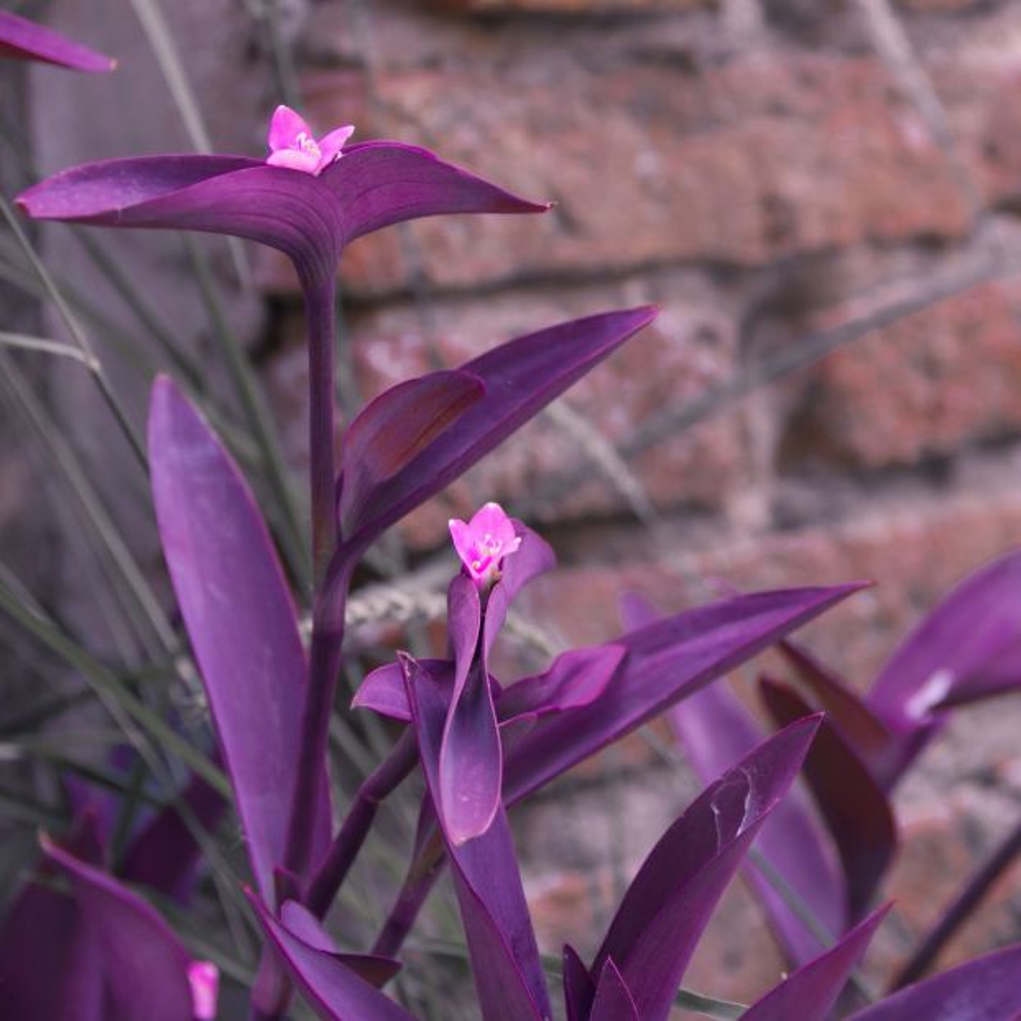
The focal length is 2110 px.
The real width of the purple stem at x=323, y=420 is roughly 6 mm.
Going straight from the purple stem at x=323, y=420 to the small pink flower at x=303, y=143 covers 68 mm.
From the lens, the small pink flower at x=303, y=143 is about 494 mm away.
